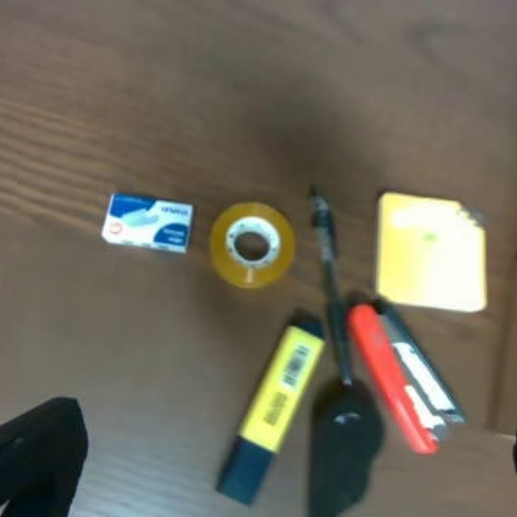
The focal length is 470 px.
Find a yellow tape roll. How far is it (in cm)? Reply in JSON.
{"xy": [251, 265], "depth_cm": 30.5}
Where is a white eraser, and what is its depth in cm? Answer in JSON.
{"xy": [147, 222], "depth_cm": 30.2}
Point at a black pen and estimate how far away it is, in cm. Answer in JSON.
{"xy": [324, 225], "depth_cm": 33.0}
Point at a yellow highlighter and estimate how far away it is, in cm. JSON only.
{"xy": [288, 373], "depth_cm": 29.4}
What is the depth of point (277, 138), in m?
0.352
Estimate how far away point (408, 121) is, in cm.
37.9
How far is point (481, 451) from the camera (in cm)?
32.2
